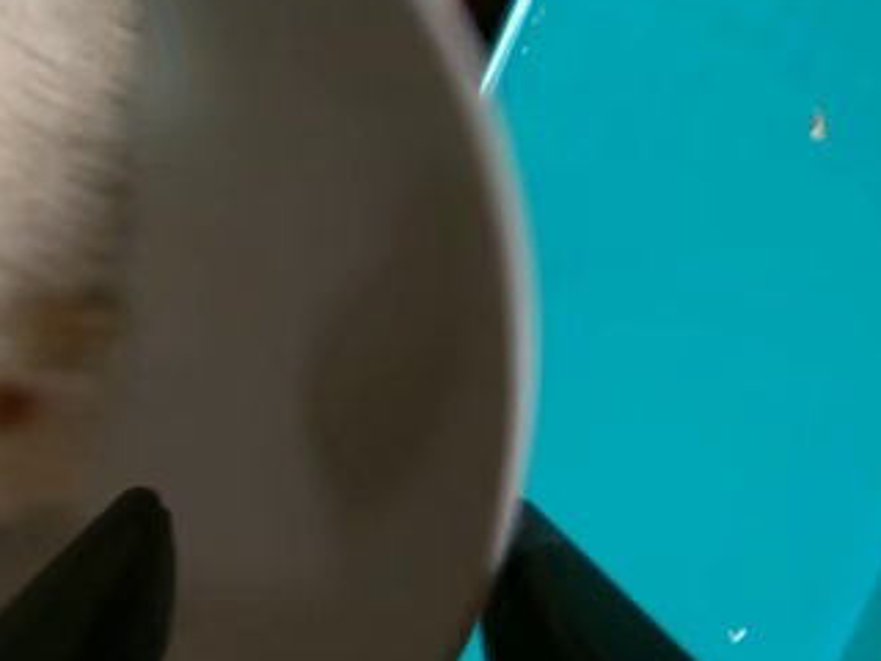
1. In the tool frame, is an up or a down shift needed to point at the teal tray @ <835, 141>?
down
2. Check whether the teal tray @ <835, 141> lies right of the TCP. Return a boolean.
true
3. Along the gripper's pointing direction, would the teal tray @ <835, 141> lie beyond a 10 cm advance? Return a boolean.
true
